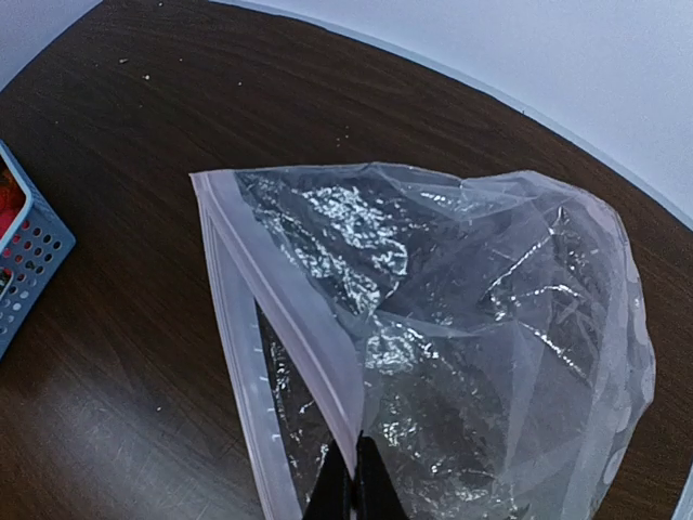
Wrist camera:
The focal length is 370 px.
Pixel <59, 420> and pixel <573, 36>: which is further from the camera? pixel <573, 36>
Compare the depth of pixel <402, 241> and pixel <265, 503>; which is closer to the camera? pixel <265, 503>
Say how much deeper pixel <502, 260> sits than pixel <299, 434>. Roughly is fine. roughly 57 mm
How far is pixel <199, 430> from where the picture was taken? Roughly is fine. roughly 232 mm
